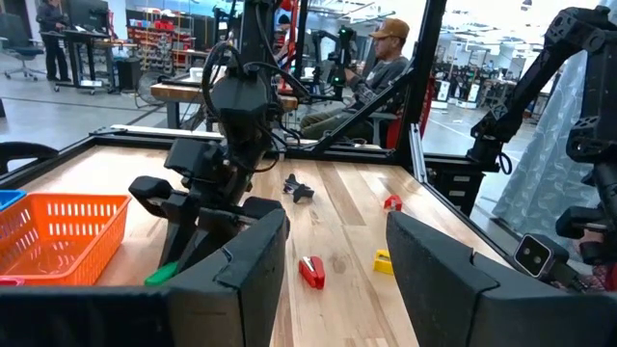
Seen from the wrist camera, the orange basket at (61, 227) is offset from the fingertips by 12.3 inches left.
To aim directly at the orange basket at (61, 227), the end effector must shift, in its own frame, down.
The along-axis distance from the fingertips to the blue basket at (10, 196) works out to 8.7 inches.
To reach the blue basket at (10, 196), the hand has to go left.
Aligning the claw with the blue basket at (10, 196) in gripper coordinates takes 13.7 inches left and 3.3 inches down.
